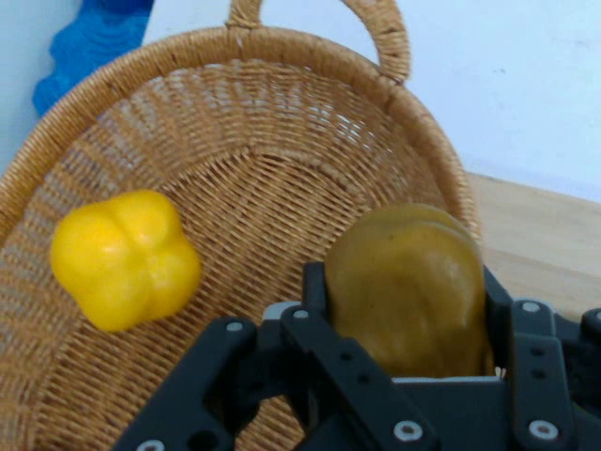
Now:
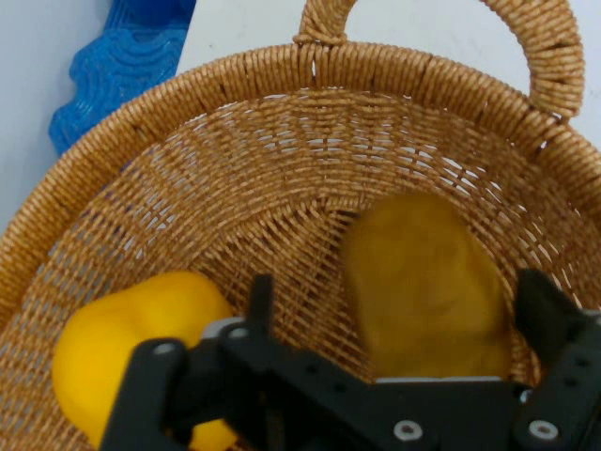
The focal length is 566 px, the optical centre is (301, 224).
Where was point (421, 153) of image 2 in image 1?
[322, 111]
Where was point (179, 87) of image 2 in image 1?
[141, 56]
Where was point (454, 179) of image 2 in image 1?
[346, 131]
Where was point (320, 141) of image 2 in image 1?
[250, 102]
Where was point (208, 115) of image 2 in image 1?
[163, 78]
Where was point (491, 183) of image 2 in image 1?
[368, 132]
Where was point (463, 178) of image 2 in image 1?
[351, 130]
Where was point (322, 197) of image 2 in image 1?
[252, 145]
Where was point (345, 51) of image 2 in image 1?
[260, 32]
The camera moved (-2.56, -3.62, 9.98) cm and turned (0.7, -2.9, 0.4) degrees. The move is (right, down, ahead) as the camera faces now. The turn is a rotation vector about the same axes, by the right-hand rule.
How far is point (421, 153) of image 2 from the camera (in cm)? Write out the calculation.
Same point in image 1: (322, 111)
Lens distortion: small
Without the rotation = (322, 111) rotated by (-0.7, 2.9, -0.4) degrees = (350, 118)
Shift in x = 350 − 421 = -71 px
Pixels from centre = 350 − 301 = 49 px
Depth = (focal length × move right − pixels from centre × move ahead) ÷ shift = (566 × (-2.56) − 49 × 9.98) ÷ (-71) = (-1448.96 − 489.02) ÷ (-71) = -1937.98 ÷ (-71) = 27.3 cm
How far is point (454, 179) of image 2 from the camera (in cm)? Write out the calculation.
Same point in image 1: (346, 131)
Lens distortion: small
Without the rotation = (346, 131) rotated by (-0.7, 2.9, -0.4) degrees = (374, 137)
Shift in x = 374 − 454 = -80 px
Pixels from centre = 374 − 301 = 73 px
Depth = (focal length × move right − pixels from centre × move ahead) ÷ shift = (566 × (-2.56) − 73 × 9.98) ÷ (-80) = (-1448.96 − 728.54) ÷ (-80) = -2177.5 ÷ (-80) = 27.2 cm
